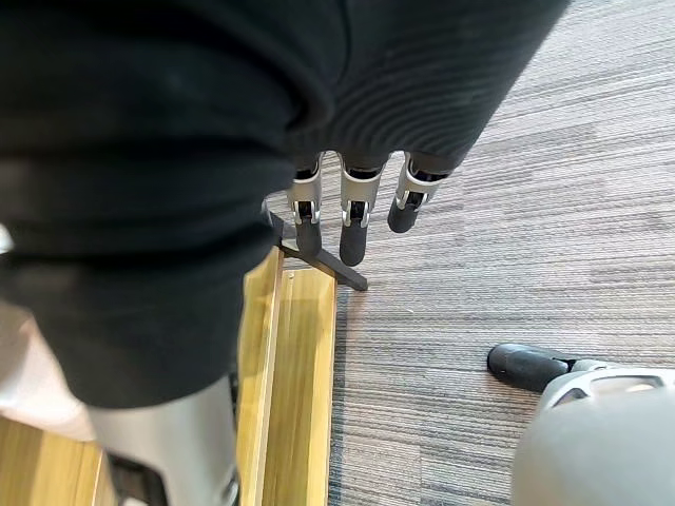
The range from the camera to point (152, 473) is 5 centimetres.
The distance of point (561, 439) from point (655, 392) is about 4 centimetres.
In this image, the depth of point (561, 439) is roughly 13 centimetres.
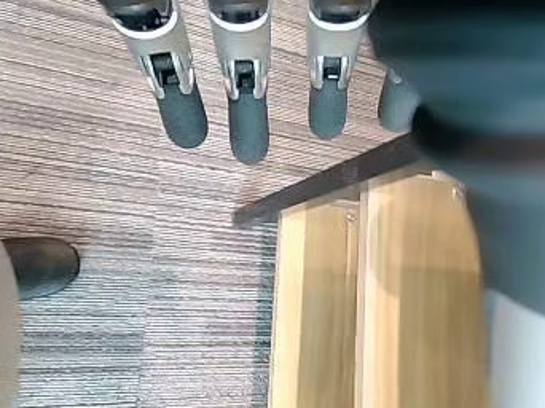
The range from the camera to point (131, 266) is 55 centimetres.
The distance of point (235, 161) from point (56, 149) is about 21 centimetres.
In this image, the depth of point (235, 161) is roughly 62 centimetres.
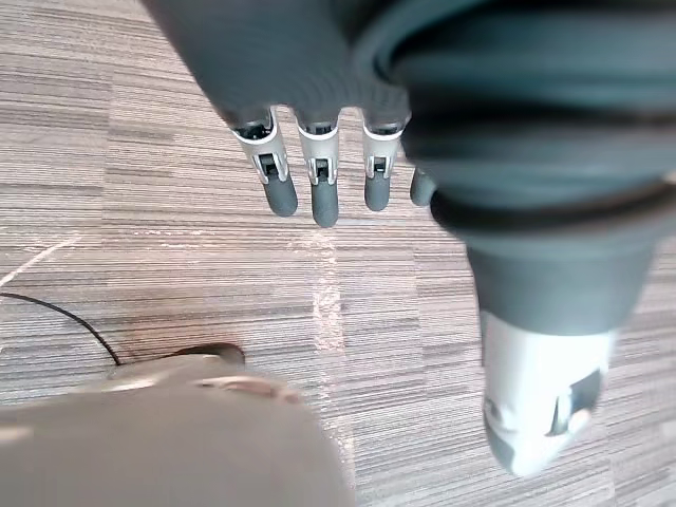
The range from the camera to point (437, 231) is 66 centimetres.
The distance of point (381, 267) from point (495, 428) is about 52 centimetres.
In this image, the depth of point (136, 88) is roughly 51 centimetres.
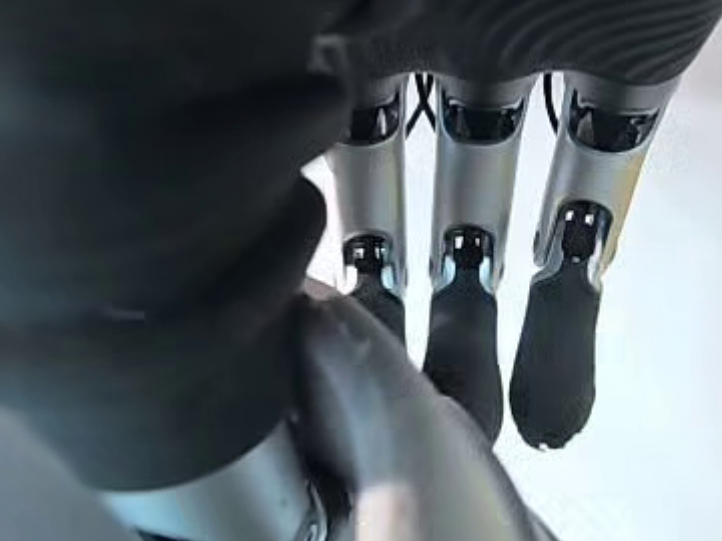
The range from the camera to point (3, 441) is 10 centimetres.
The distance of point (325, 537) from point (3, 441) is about 6 centimetres.
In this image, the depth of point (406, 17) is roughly 6 centimetres.
